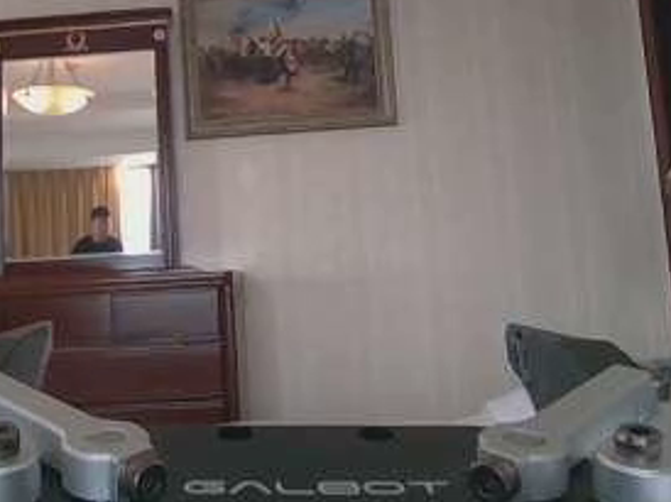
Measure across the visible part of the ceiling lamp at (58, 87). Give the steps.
Physical size ≈ 23.0 cm
Opposite edges: (32, 114), (75, 71)
Apparent size = √((75 − 32)² + (114 − 71)²) = 61 px
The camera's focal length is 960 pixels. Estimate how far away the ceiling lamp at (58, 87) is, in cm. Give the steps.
Depth = focal length × physical size ÷ apparent size = 960 × 23.0 ÷ 61 = 362.0 cm
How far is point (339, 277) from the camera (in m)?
3.491
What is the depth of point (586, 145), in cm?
350.8
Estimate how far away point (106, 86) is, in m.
3.620
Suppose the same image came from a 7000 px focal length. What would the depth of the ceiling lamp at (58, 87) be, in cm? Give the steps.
Depth = focal length × physical size ÷ apparent size = 7000 × 23.0 ÷ 61 = 2639.3 cm
